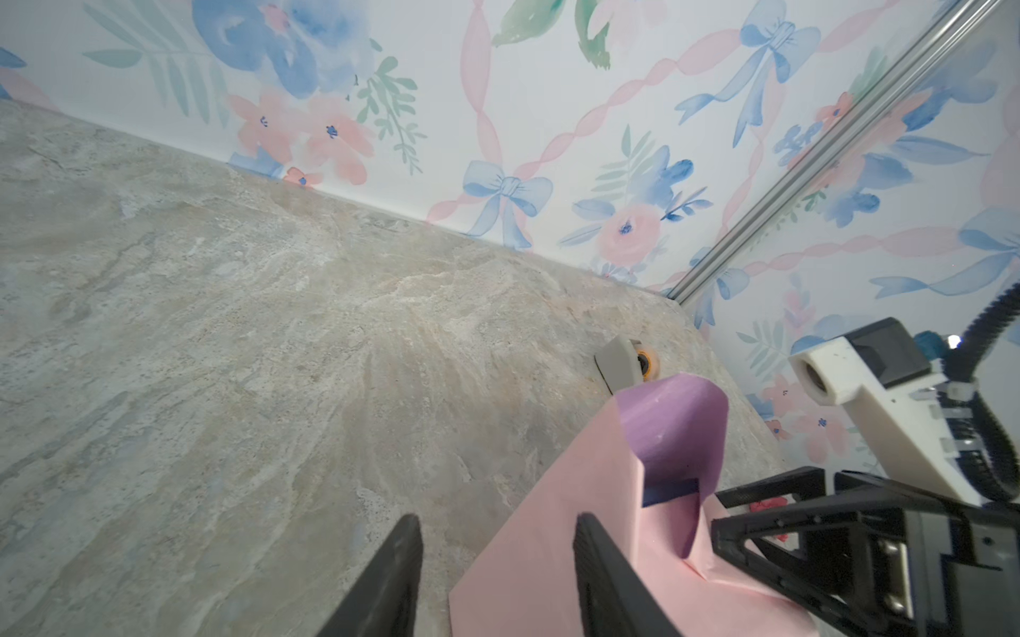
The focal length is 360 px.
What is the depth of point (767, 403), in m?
0.67
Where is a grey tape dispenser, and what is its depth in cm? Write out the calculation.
Pixel: (624, 367)
Edges: (600, 371), (653, 352)
Size in pixels = √((653 - 600)² + (371 - 352)²) = 56 px
Physical size ≈ 6.9 cm
Depth = focal length × physical size / size in pixels = 360 × 6.9 / 56 = 44.4 cm
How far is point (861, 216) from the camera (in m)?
0.60
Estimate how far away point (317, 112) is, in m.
0.40
